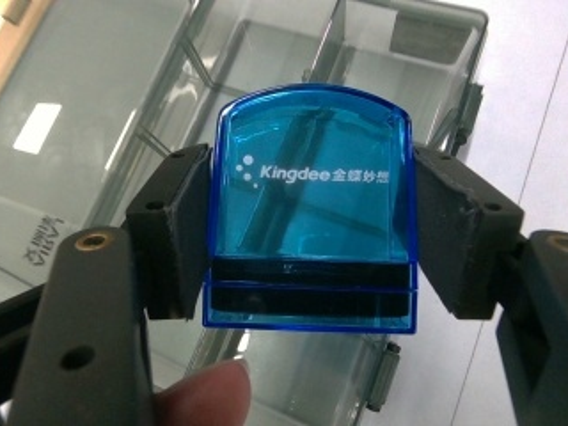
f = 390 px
Compare pixel x=165, y=103 with pixel x=109, y=48: which one is closer to the camera?
A) pixel x=165, y=103
B) pixel x=109, y=48
Answer: A) pixel x=165, y=103
Say the depth of pixel x=224, y=343.
A) 28.8 centimeters
B) 18.7 centimeters
Answer: B) 18.7 centimeters
Given pixel x=517, y=27 and pixel x=544, y=247, return the one closer to the camera.
A) pixel x=544, y=247
B) pixel x=517, y=27
Answer: A) pixel x=544, y=247
Give the depth of pixel x=350, y=25 relative to the camera.
A) 21.6 centimeters
B) 43.9 centimeters
Answer: A) 21.6 centimeters
Estimate how far from the lens pixel x=268, y=343 is.
A) 29.6 centimeters
B) 47.3 centimeters
C) 18.5 centimeters
Answer: C) 18.5 centimeters
Kindly provide the distance between pixel x=350, y=25 and pixel x=224, y=343.
A) 18.3 centimeters
B) 30.8 centimeters
Answer: A) 18.3 centimeters
